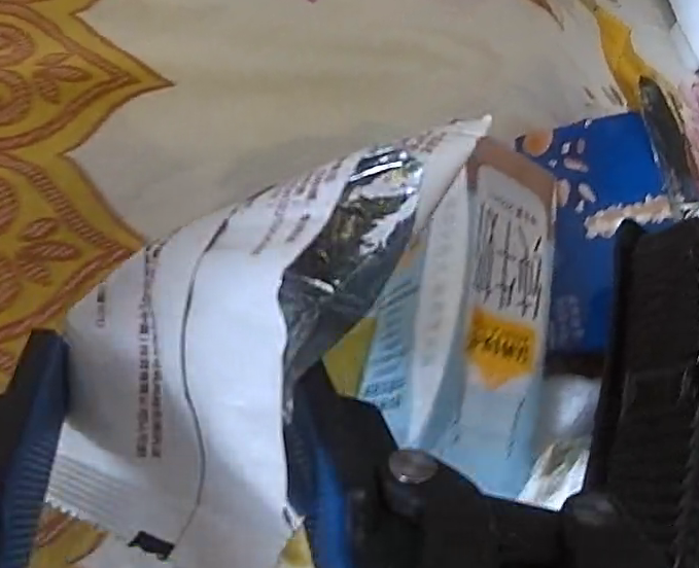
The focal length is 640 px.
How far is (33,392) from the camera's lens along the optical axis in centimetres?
8.8

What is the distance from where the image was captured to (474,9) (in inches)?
11.48

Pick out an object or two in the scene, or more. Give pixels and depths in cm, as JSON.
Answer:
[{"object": "pale blue carton", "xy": [473, 327], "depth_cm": 18.0}, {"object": "white snack bag", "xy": [198, 368], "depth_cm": 9.1}]

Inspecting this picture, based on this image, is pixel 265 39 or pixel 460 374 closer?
pixel 460 374

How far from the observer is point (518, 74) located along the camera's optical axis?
28.9 cm

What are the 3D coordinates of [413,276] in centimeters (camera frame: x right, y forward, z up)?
(1.9, 18.3, 0.2)

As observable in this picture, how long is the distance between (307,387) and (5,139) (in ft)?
0.426

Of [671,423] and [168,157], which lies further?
[168,157]

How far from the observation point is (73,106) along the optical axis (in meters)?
0.176

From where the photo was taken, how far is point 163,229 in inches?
7.05

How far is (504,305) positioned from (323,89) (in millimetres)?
103

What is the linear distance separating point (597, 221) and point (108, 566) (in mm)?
200

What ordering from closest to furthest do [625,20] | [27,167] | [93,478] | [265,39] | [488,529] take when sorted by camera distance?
[488,529] → [93,478] → [27,167] → [265,39] → [625,20]

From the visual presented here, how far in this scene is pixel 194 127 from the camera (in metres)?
0.194

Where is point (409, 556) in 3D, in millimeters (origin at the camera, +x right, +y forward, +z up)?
(9, 72, -33)

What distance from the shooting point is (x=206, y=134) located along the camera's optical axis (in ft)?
0.643

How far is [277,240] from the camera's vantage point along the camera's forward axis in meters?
0.092

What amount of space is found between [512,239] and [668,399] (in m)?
0.076
